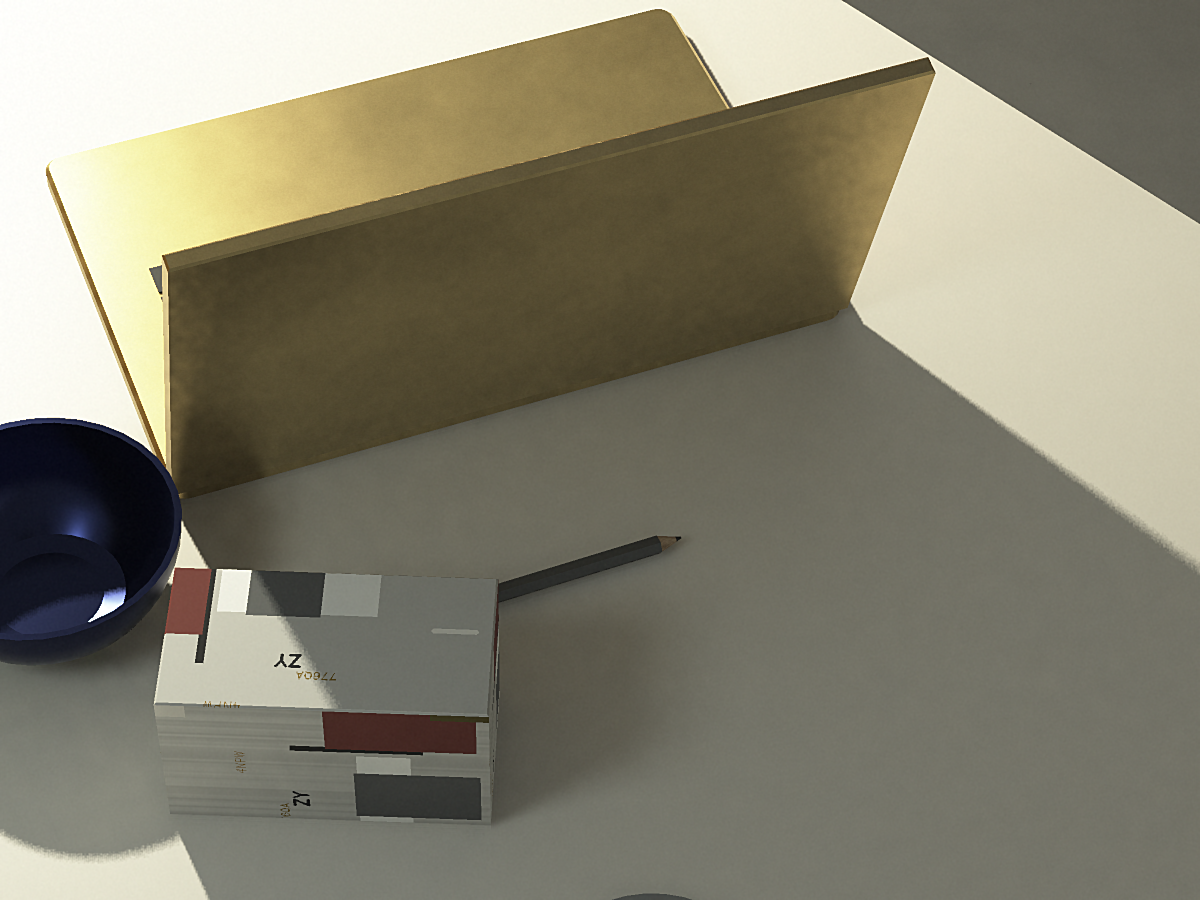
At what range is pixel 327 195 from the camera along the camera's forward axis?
1.487 metres

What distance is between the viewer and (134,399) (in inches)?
55.32

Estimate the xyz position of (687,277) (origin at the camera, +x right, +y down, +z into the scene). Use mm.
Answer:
(37, -74, 1362)

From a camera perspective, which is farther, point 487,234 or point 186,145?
point 186,145

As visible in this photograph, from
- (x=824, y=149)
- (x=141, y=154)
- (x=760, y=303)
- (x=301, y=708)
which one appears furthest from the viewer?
(x=141, y=154)

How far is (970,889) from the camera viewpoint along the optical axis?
1257 millimetres

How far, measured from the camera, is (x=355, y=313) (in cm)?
128.2

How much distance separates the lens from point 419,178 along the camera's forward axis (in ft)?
4.906

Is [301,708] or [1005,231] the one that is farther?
[1005,231]

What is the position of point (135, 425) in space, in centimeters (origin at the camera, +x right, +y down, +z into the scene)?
(-20.5, -1.1, 140.8)

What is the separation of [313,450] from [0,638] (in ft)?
0.583

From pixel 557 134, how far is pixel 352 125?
0.320 ft

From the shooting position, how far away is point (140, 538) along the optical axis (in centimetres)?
134.6

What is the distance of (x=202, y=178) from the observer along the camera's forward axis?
4.899 ft

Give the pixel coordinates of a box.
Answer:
[330,696]

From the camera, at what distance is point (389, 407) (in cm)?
137.1

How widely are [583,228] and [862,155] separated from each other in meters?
0.124

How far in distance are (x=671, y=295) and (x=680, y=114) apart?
0.181 m
